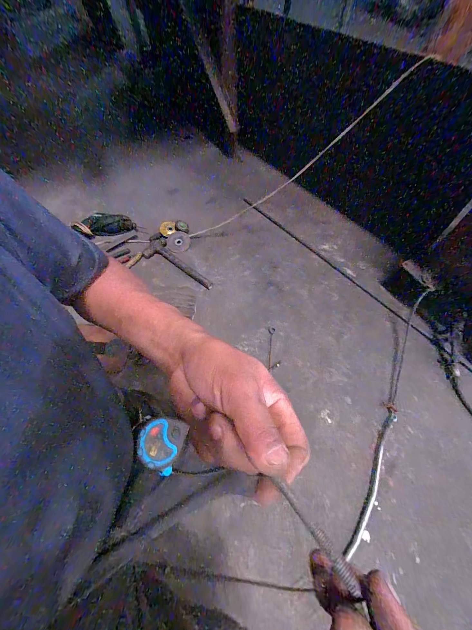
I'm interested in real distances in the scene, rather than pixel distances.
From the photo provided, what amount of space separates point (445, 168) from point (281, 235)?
536 millimetres

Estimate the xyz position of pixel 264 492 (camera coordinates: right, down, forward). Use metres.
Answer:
(0.068, 0.422, 0.586)

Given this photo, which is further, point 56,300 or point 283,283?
point 283,283

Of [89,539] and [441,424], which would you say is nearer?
[89,539]

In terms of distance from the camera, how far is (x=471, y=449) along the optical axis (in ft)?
2.118

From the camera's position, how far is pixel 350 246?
0.927 m

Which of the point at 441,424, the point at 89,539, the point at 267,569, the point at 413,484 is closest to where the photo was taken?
the point at 89,539

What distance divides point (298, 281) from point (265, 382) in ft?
2.506

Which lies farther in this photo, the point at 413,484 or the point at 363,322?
the point at 363,322

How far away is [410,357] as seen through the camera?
0.749 meters

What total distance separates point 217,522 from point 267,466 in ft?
1.822

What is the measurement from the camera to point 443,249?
696 millimetres

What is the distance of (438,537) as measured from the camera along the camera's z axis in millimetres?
547

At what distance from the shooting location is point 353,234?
90.6cm

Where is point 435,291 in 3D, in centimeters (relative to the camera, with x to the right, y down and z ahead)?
(58.7, -6.9, 72.5)

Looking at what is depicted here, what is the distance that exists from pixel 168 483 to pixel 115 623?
0.146 m

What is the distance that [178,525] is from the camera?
557 millimetres

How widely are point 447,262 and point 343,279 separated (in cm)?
29.0

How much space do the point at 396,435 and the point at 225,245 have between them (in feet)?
2.730

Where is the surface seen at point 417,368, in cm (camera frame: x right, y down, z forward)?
(53.8, 15.7, 73.0)

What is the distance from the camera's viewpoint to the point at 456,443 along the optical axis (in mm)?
646

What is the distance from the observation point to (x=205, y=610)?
19.53 inches

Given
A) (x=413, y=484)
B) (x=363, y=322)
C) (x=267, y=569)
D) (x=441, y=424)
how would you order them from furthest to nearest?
1. (x=363, y=322)
2. (x=441, y=424)
3. (x=413, y=484)
4. (x=267, y=569)
